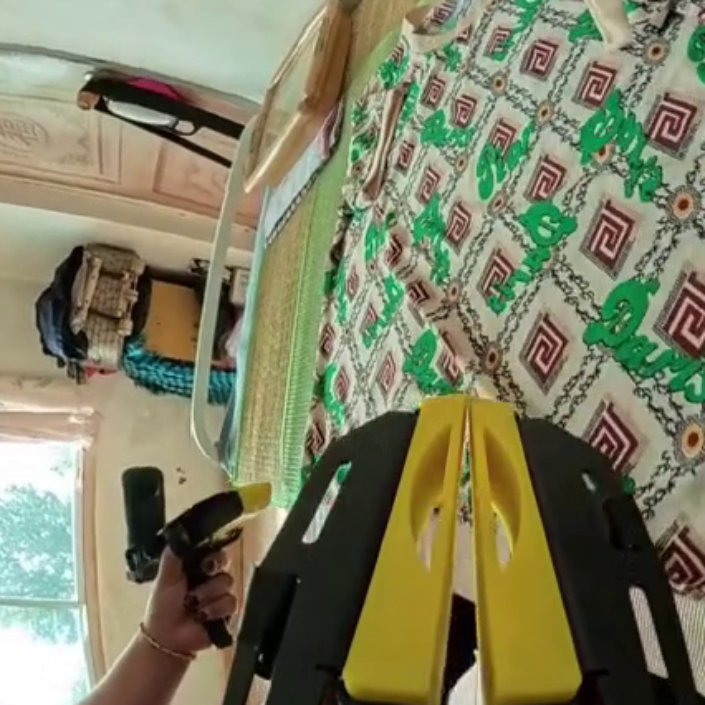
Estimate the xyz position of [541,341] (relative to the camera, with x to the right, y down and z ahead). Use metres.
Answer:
(0.137, -0.010, 0.320)

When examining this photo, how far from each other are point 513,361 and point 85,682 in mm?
4149

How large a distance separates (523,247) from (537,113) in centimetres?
13.6

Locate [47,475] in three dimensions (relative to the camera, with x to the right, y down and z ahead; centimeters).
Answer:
(-220.1, 77.0, 288.8)

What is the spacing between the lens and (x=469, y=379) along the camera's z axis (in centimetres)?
37.4

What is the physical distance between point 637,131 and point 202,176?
198.7cm

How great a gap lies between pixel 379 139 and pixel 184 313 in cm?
227.4

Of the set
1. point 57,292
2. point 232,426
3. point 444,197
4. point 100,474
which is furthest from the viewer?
point 100,474

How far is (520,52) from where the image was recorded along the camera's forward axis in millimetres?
403

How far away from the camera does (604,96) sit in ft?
0.996

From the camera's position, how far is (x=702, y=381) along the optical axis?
7.80 inches

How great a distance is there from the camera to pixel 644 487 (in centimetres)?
21.2

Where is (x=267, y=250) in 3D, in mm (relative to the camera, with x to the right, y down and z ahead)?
(-212, -249, 1135)

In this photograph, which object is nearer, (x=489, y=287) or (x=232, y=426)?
(x=489, y=287)

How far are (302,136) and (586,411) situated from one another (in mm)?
844

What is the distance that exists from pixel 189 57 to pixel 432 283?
3.956ft

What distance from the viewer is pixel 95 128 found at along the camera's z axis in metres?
1.562

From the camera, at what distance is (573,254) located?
310 mm

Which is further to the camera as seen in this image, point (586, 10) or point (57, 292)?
point (57, 292)

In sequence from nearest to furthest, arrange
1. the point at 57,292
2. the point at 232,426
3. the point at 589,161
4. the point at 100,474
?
the point at 589,161 → the point at 232,426 → the point at 57,292 → the point at 100,474

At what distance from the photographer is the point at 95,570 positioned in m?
2.879

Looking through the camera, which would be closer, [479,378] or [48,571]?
[479,378]

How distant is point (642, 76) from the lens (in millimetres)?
271
